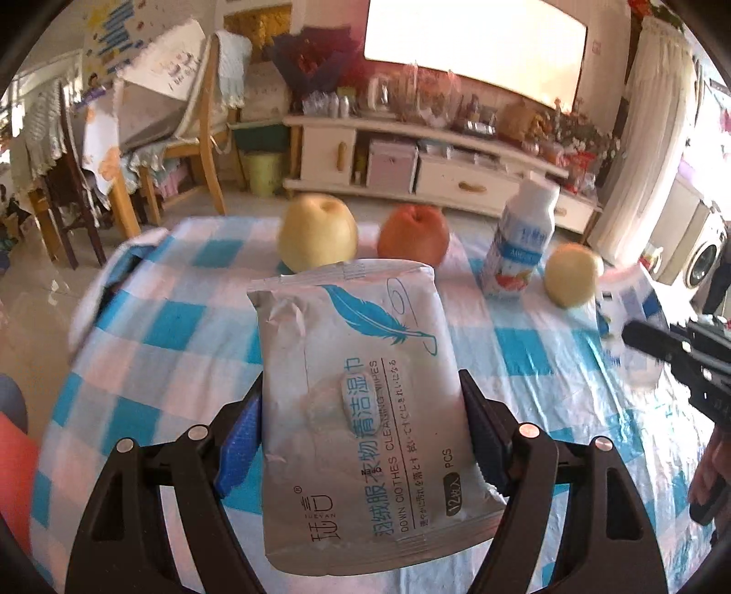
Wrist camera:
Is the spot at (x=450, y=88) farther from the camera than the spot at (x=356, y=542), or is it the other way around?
The spot at (x=450, y=88).

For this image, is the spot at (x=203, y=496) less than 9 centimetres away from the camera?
Yes.

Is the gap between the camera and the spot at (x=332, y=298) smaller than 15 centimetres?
Yes.

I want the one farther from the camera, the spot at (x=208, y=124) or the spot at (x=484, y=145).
The spot at (x=484, y=145).

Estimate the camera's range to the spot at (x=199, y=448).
6.2 centimetres.

